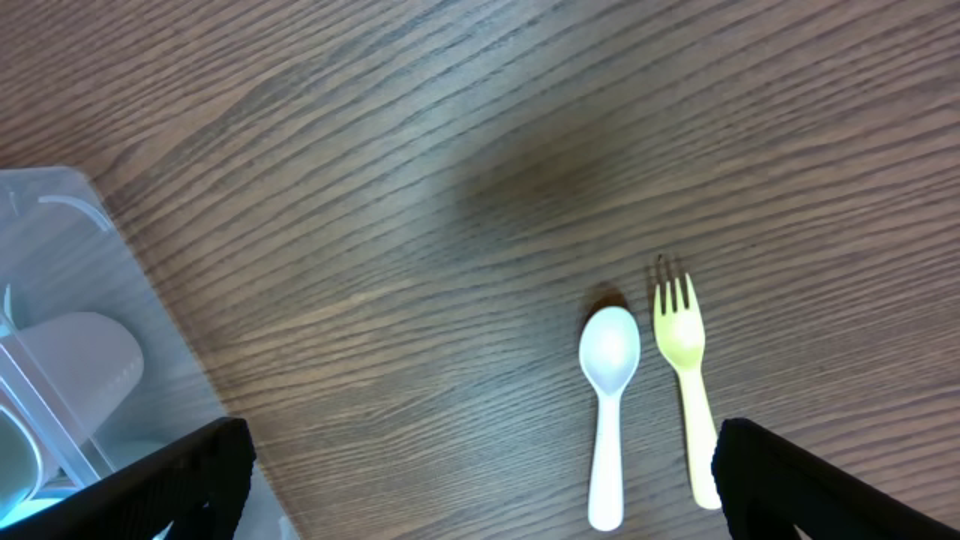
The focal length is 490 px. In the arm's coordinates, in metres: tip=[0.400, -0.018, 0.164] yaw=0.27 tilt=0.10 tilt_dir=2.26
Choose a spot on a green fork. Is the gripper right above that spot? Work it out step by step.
Green fork: pixel (678, 323)
Going straight down, the gripper lands at: (490, 226)
Offset right in the picture ≈ 0.101 m
Offset up in the picture ≈ -0.049 m
Picture right, in the arm's axes = (cos(yaw), sin(yaw)) = (cos(0.27), sin(0.27)) = (0.964, 0.267)
Picture up, in the arm's axes = (-sin(yaw), cos(yaw)) = (-0.267, 0.964)
Move = offset right · picture right + offset up · picture up = 0.101 · (0.964, 0.267) + (-0.049) · (-0.267, 0.964) = (0.110, -0.020) m
Goal = tip + move = (0.400, -0.018) + (0.110, -0.020) = (0.510, -0.038) m
Length of the move = √(0.110² + (-0.020)²) = 0.112 m
Lined up (within 0.02 m)? 0.112 ≥ 0.02, so no
